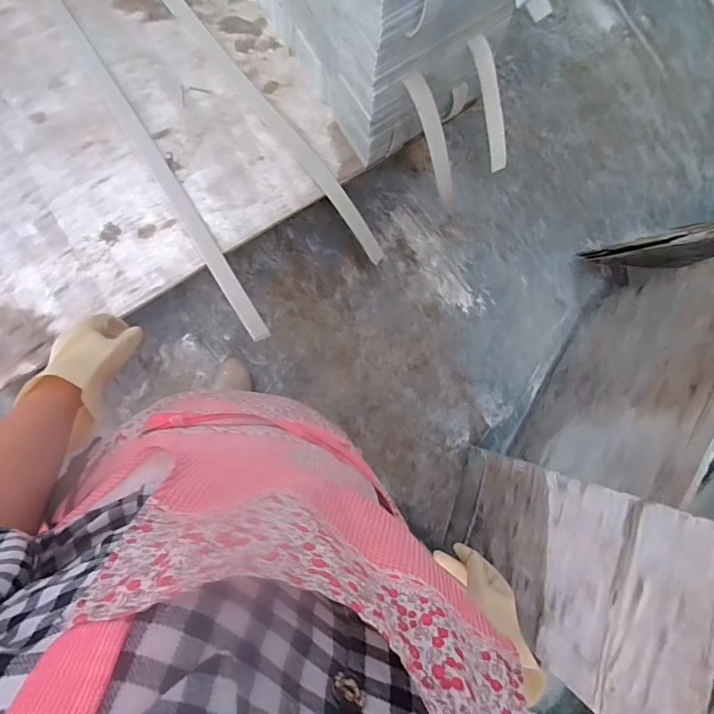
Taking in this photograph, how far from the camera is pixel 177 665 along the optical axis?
0.14 metres

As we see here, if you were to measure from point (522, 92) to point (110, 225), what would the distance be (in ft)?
3.79

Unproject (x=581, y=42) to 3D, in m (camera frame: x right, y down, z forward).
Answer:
(0.654, -0.916, 1.373)

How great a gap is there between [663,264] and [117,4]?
4.646 feet

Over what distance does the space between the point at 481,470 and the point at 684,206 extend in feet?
3.24

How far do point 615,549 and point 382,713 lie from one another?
0.70m

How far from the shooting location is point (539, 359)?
4.253ft

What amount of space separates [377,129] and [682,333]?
691mm

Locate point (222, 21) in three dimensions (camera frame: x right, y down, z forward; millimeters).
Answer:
(-282, -703, 990)

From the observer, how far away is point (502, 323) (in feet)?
4.21

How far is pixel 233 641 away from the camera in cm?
15.8

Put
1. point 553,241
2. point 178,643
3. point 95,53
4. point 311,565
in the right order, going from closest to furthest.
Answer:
1. point 178,643
2. point 311,565
3. point 95,53
4. point 553,241

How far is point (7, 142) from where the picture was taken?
2.939ft

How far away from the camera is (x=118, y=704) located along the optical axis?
13.3 centimetres

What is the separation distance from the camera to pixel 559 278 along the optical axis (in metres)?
1.32

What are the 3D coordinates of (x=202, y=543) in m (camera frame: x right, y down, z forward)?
(-0.058, 0.070, 0.176)

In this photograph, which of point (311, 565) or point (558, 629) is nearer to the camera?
point (311, 565)

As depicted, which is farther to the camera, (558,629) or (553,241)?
(553,241)

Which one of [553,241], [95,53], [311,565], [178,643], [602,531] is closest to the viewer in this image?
[178,643]

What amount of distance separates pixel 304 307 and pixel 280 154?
378mm

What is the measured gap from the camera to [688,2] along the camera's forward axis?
1.44 metres

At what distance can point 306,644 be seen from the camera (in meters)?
0.18
